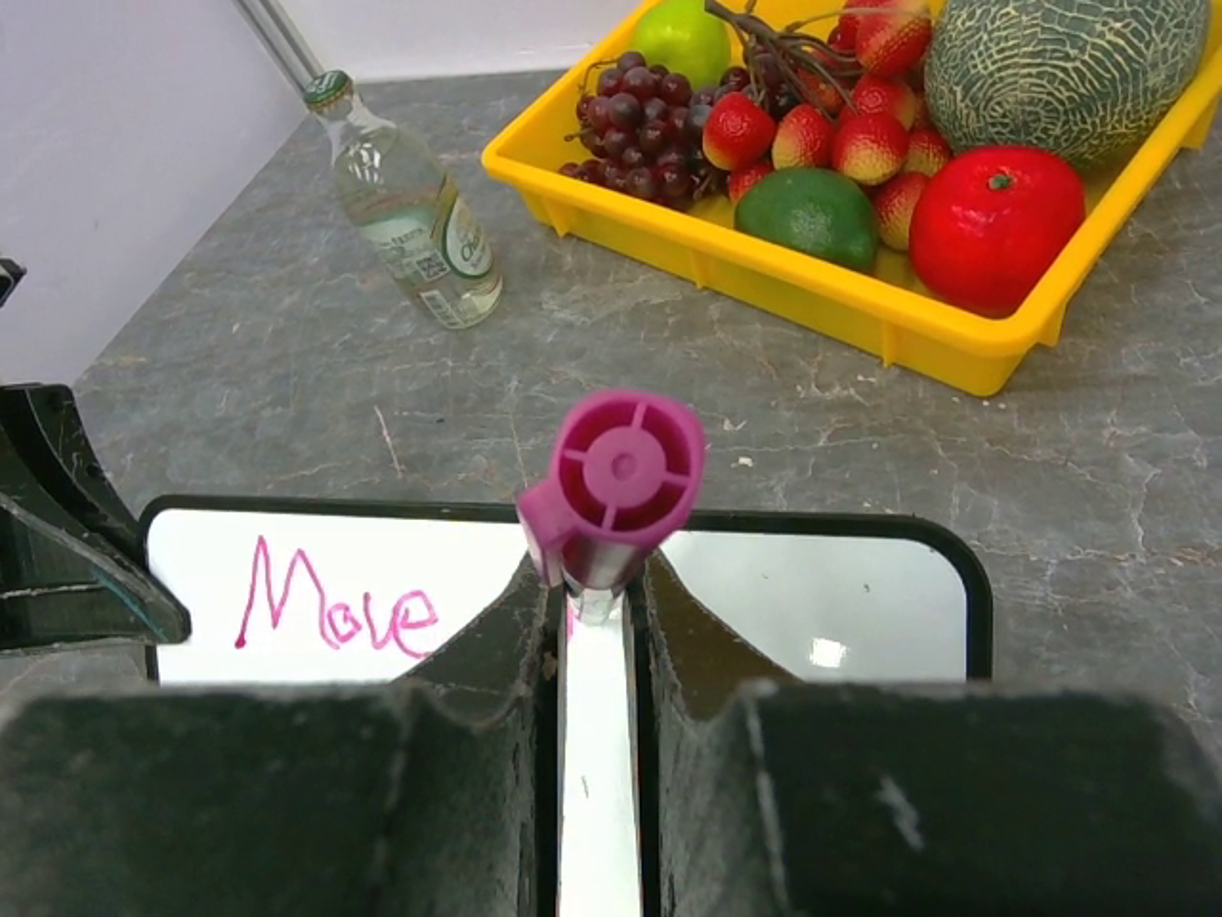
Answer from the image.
- If an object at the centre and the melon were listed from right to left, would the melon be listed after or before the centre object?
- before
- In a photo editor, should I drag the bottle at (401,199) right or left to bring it horizontally closer to the melon?
- right
- Which side of the bottle at (401,199) would you tap to send it toward the middle of the picture, right or left?
- left
- Of the two sideways gaps around the yellow tray at (884,314), is the gap to the left border the larger one?
- yes
